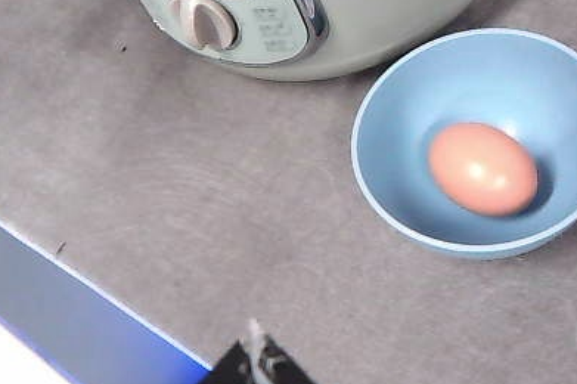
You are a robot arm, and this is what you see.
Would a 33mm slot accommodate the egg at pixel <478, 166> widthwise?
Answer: No.
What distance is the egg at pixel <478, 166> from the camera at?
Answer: About 333mm.
